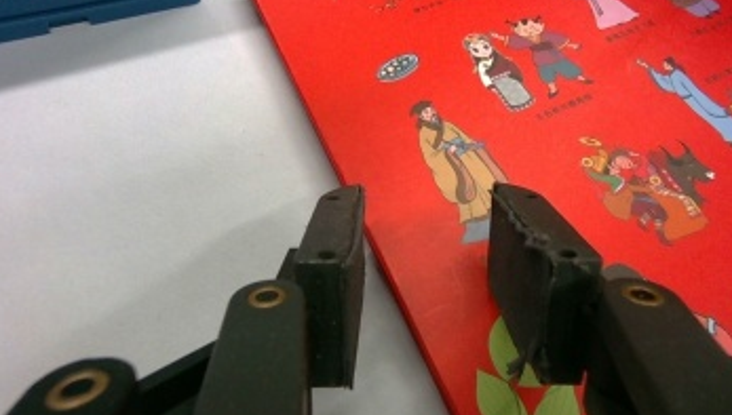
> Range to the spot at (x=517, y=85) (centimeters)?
13.5 centimeters
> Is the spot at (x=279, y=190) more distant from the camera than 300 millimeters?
no
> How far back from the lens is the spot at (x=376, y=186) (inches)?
4.8 inches
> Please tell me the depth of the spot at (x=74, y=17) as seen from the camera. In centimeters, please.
14.8 centimeters
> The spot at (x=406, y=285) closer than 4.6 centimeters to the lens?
no
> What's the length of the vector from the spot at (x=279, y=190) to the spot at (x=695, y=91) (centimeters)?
12.8 centimeters
